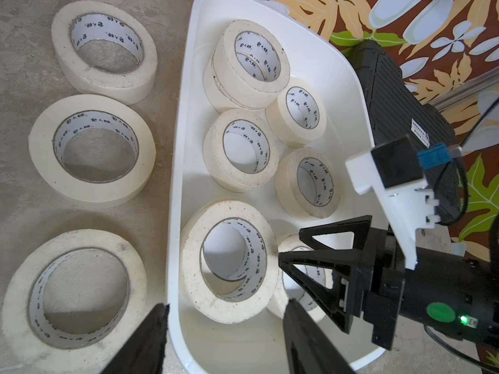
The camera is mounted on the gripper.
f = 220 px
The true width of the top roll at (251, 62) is 10.8 cm.
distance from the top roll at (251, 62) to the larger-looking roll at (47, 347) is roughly 42.2 cm
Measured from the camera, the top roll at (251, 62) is 37.1 cm away.
